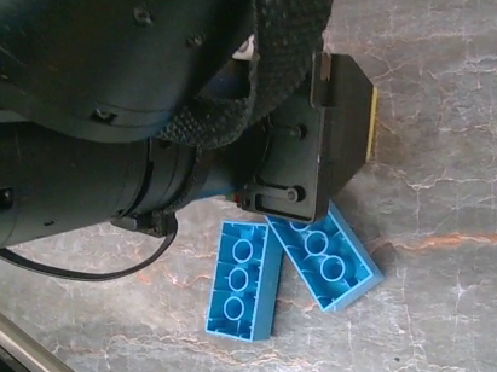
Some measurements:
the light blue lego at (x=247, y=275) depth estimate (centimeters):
25.8
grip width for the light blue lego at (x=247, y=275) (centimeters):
3.6
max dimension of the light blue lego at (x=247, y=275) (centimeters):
6.4
